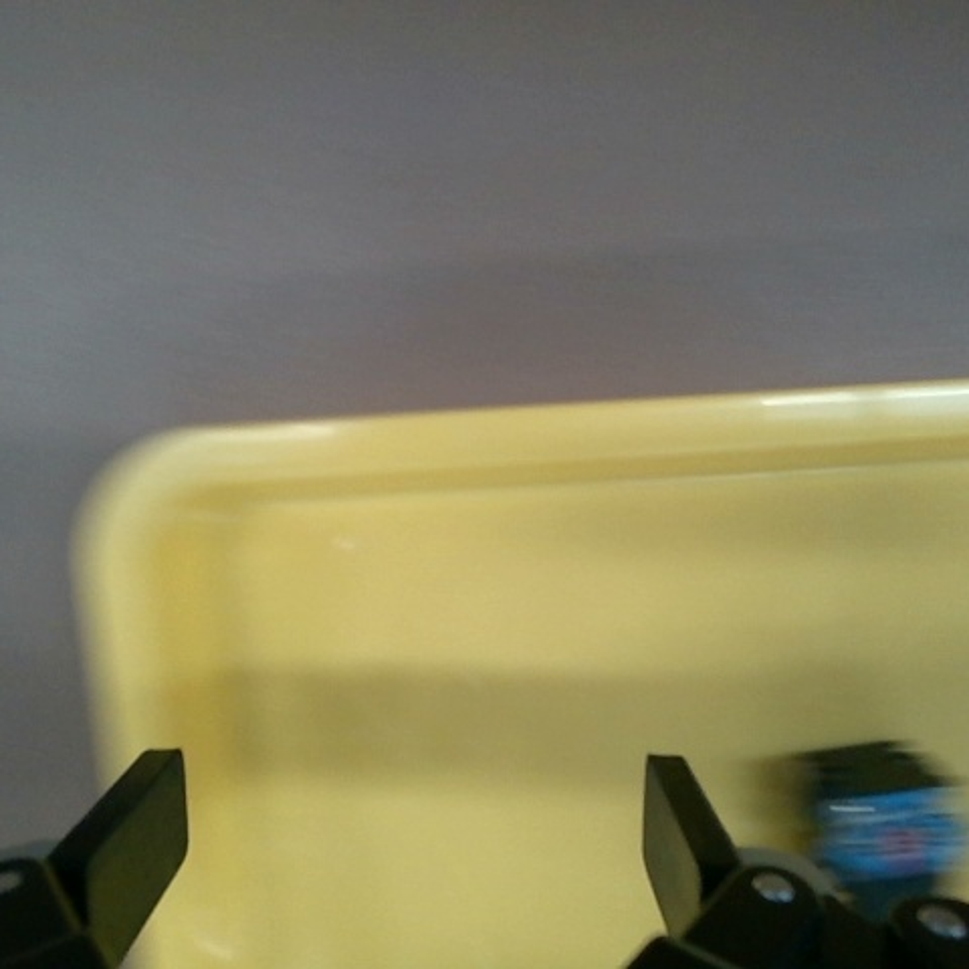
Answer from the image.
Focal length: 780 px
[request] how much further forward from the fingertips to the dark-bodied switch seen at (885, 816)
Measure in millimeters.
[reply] 40 millimeters
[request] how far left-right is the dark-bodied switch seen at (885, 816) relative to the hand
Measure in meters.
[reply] right: 0.122 meters
